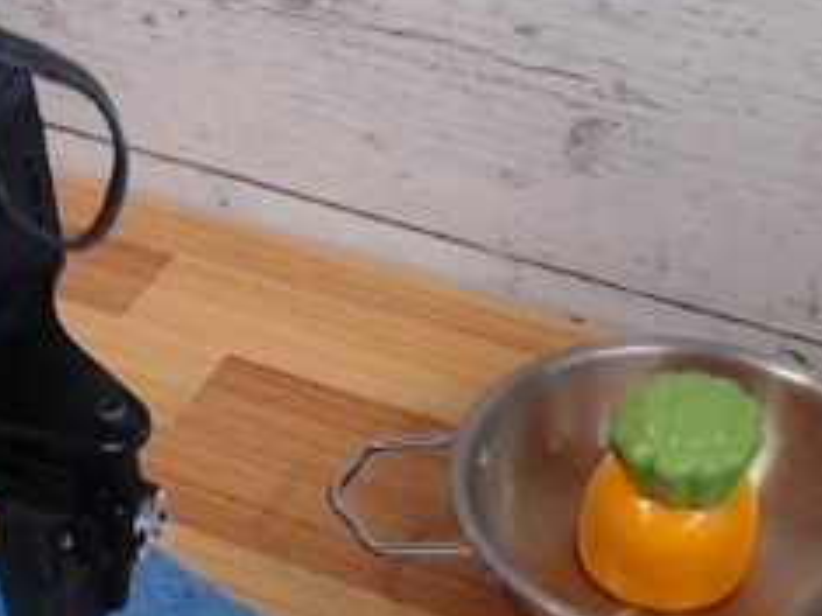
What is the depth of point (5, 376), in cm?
36.1
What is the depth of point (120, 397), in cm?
35.4
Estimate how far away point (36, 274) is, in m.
0.38
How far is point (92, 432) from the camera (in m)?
0.35
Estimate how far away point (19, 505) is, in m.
0.36
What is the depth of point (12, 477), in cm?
37.0
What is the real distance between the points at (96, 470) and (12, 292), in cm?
3.5
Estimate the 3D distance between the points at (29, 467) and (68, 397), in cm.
1.6
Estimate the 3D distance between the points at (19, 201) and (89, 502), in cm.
5.3
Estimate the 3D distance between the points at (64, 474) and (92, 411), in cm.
1.3
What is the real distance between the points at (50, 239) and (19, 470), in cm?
4.2
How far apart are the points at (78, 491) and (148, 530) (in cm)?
1.4
